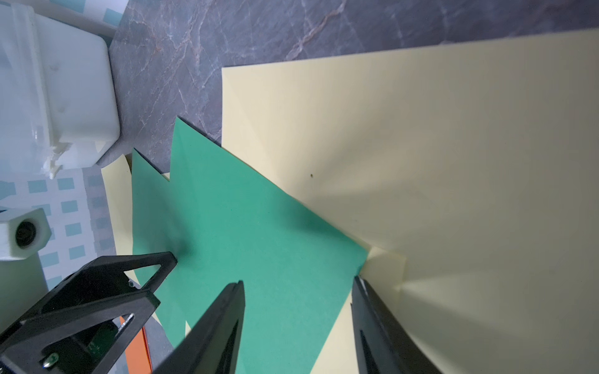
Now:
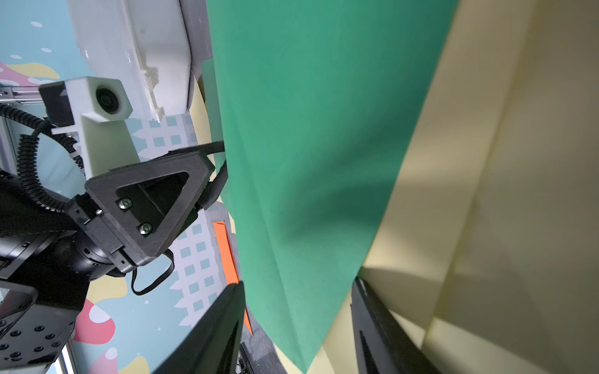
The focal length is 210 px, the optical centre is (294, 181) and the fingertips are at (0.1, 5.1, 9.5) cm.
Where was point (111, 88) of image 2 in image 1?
[32, 220]
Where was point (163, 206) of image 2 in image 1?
[96, 350]
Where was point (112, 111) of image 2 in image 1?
[26, 244]
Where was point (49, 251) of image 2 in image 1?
out of view
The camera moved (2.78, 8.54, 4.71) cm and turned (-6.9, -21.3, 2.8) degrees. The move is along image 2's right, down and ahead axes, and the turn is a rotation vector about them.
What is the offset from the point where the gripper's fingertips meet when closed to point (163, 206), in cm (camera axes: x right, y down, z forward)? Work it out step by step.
Same point in image 1: (96, 350)
Lens distortion: small, but non-square pixels can throw off triangulation
Estimated depth ≈ 17.0 cm
Right of the camera = (x - centre x) × depth / focal length = (163 - 294) × 17.0 / 210 = -10.6 cm
Down from the camera = (y - centre y) × depth / focal length = (206 - 181) × 17.0 / 210 = 2.0 cm
From the fingertips = (right, down, depth) - fingertips = (-10.6, 2.0, 17.0) - (0.1, 5.1, 9.5) = (-10.7, -3.1, 7.5) cm
Between the fingers? no
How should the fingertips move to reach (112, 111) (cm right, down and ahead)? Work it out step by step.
Same point in image 1: (26, 244)
Lens distortion: small, but non-square pixels can throw off triangulation
Estimated depth ≈ 17.7 cm
Right of the camera ≈ -15.5 cm
Down from the camera ≈ -5.5 cm
From the fingertips = (right, down, depth) - fingertips = (-15.5, -5.5, 17.7) - (0.1, 5.1, 9.5) = (-15.6, -10.6, 8.2) cm
Between the fingers? no
